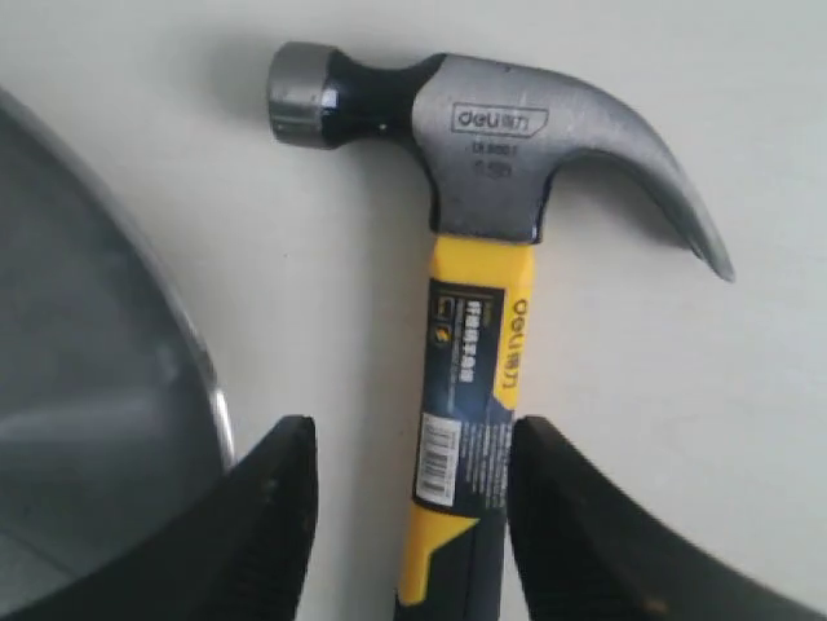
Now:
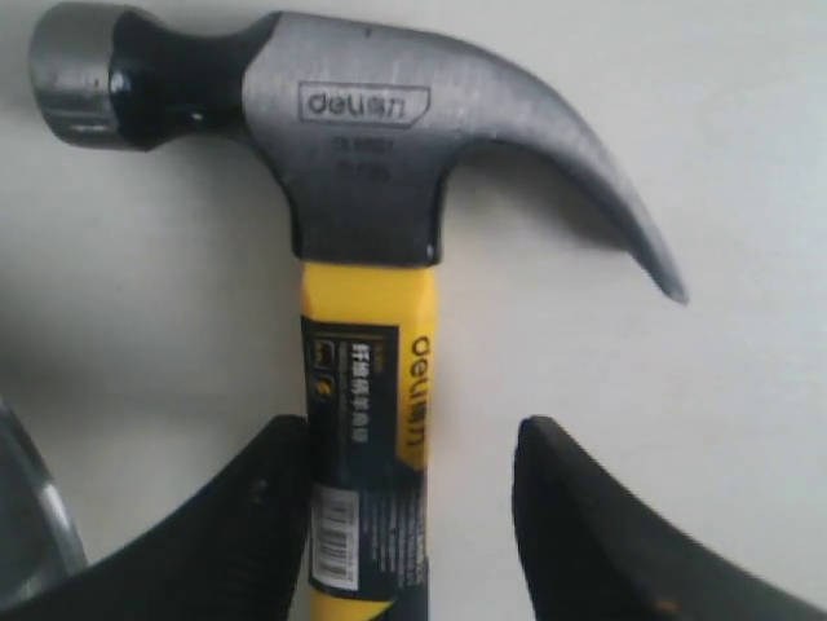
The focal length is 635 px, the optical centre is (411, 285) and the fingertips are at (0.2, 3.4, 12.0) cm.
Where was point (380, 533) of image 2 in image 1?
[474, 459]
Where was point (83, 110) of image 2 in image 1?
[299, 117]
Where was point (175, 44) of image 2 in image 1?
[368, 74]
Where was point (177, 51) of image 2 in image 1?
[369, 78]
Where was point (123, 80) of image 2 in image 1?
[331, 97]
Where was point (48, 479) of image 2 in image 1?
[218, 387]
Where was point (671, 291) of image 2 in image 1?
[720, 270]
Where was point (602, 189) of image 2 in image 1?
[669, 189]
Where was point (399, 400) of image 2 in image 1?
[500, 349]
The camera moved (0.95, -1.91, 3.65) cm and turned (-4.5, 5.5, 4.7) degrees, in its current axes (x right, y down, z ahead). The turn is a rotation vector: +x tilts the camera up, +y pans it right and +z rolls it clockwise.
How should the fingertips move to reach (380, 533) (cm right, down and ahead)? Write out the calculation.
In image 1: (474, 459)
Lens distortion: small
Without the rotation = (474, 459) rotated by (4.5, -5.5, -4.7) degrees = (424, 402)
Disparity in y = 402 - 533 = -131 px
Pixels from centre = 402 - 285 = 117 px
Depth = (focal length * move down - pixels from centre * move ahead) / disparity = (635 * (-1.91) - 117 * 3.65) / (-131) = (-1212.85 - 427.05) / (-131) = -1639.9 / (-131) = 12.5 cm
Right of the camera = (x - centre x) * depth / focal length = (380 - 411) * 12.5 / 635 = -0.6 cm
Down from the camera = (y - centre y) * depth / focal length = (533 - 285) * 12.5 / 635 = 4.9 cm
From the fingertips = (right, down, depth) - fingertips = (-0.6, 4.9, 12.5) - (0.2, 3.4, 12.0) = (-0.8, 1.5, 0.5) cm
If I closed now, would that point be between the fingertips? maybe
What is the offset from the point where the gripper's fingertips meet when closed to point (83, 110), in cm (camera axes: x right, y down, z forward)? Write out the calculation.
In image 1: (299, 117)
Lens distortion: small
Without the rotation = (299, 117) rotated by (4.5, -5.5, -4.7) degrees = (215, 71)
Disparity in x = 215 - 83 = 132 px
Pixels from centre = 215 - 411 = -196 px
Depth = (focal length * move right - pixels from centre * move ahead) / disparity = (635 * 0.95 - (-196) * 3.65) / 132 = (603.25 - (-715.4)) / 132 = 1318.65 / 132 = 10.0 cm
Right of the camera = (x - centre x) * depth / focal length = (83 - 411) * 10.0 / 635 = -5.2 cm
Down from the camera = (y - centre y) * depth / focal length = (110 - 285) * 10.0 / 635 = -2.8 cm
From the fingertips = (right, down, depth) - fingertips = (-5.2, -2.8, 10.0) - (0.2, 3.4, 12.0) = (-5.4, -6.2, -2.0) cm
If I closed now, would that point be between the fingertips? no
